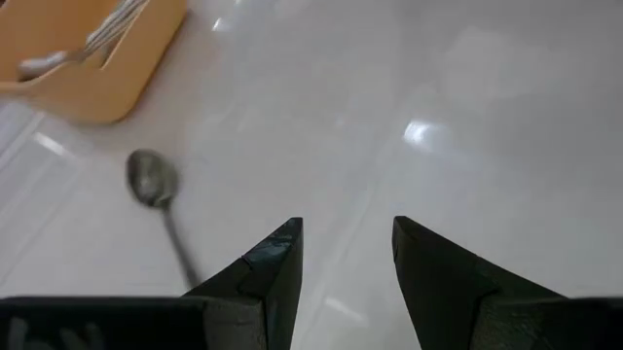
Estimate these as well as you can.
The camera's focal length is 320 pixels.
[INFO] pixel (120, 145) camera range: 0.31 meters
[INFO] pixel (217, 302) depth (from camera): 0.04 meters
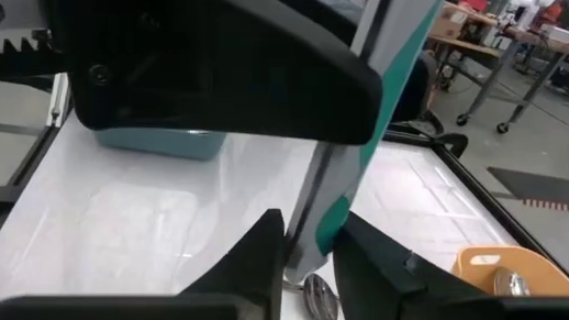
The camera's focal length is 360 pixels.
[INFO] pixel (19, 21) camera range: 0.08 meters
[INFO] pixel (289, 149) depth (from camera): 0.63 meters
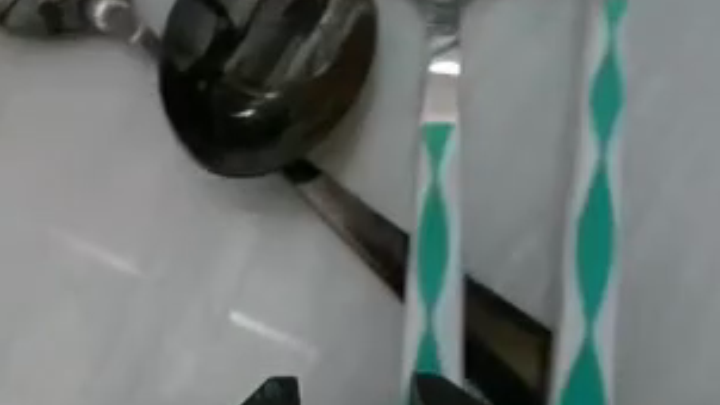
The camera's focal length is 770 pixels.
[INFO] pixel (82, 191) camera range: 0.15 meters
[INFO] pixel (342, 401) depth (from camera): 0.14 meters
